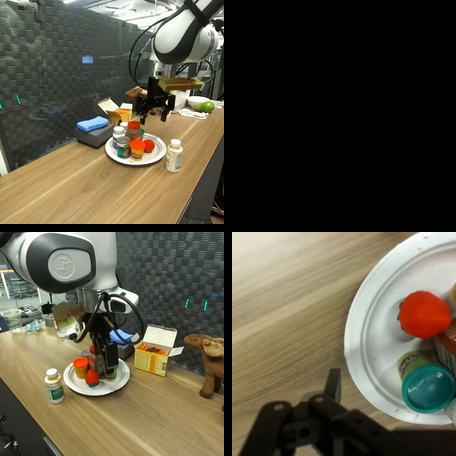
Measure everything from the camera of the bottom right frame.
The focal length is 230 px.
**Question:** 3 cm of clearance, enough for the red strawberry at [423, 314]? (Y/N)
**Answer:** N

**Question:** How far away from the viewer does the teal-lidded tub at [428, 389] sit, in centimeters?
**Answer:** 20.9 cm or so.

